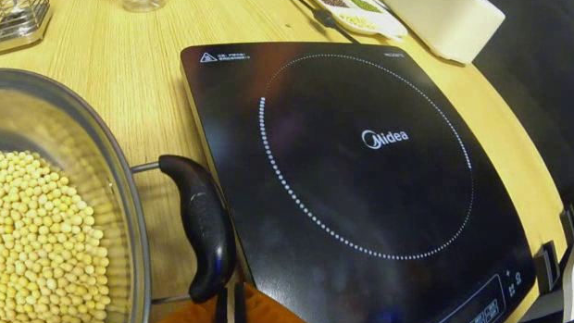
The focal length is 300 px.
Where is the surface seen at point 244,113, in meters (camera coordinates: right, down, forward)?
(-0.026, -0.034, 0.182)

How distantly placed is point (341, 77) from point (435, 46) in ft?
1.00

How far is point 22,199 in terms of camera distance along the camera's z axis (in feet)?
0.47

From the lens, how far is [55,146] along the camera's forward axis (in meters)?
0.16

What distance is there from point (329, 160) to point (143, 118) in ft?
0.49

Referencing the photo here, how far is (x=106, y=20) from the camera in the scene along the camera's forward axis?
0.28m

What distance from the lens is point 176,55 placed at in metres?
0.27

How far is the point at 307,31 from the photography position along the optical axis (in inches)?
13.93

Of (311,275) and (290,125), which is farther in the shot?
(290,125)

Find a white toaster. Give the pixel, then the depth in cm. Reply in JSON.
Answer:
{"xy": [442, 6], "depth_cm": 36.2}

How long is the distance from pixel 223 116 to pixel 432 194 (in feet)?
0.51

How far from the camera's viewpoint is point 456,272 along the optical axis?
6.42 inches

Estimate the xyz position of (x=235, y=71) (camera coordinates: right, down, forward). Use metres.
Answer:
(-0.035, -0.073, 0.201)

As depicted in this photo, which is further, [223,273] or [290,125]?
[290,125]

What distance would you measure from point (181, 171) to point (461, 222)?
19.2cm

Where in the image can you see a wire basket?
[10, 6]

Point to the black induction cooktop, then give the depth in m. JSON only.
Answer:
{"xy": [368, 186], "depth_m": 0.178}

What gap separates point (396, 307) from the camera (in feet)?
0.46

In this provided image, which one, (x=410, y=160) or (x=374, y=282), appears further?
(x=410, y=160)

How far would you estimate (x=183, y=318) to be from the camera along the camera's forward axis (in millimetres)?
97
